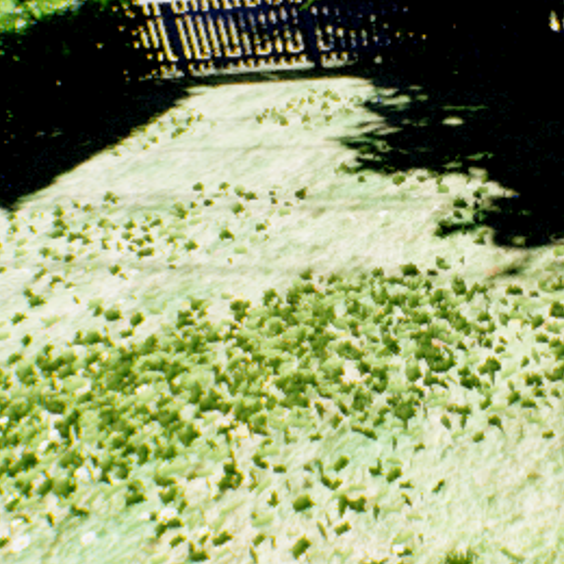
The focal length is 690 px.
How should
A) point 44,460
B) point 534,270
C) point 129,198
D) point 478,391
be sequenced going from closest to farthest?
point 478,391
point 44,460
point 534,270
point 129,198

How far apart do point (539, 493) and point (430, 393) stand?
2.94 feet

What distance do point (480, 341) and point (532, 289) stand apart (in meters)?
0.71

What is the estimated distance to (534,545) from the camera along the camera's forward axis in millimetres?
3134

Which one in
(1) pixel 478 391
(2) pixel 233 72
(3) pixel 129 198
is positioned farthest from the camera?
(2) pixel 233 72

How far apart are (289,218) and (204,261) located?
90 centimetres

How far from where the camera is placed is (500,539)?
10.6 ft

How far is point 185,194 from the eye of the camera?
777cm

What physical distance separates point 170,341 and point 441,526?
8.35 feet

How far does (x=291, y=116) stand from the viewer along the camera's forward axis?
9.45 m

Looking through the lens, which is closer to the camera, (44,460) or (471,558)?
(471,558)

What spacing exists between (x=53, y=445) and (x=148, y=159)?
5055 mm

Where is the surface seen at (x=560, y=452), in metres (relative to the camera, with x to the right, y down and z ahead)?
(1.45, 0.88, 3.51)

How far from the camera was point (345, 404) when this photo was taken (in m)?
4.28

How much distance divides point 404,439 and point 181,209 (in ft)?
13.5

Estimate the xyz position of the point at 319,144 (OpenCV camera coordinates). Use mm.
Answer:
(476, -1658, 8256)

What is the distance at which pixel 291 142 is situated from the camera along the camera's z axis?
8.53 metres

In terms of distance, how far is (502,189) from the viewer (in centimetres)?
617

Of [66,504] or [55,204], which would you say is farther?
[55,204]

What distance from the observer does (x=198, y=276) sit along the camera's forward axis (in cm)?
610

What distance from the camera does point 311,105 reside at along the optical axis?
9.72 metres

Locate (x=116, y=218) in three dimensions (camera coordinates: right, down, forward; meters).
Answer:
(-1.59, -0.70, 7.60)

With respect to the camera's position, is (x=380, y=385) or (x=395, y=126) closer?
(x=380, y=385)
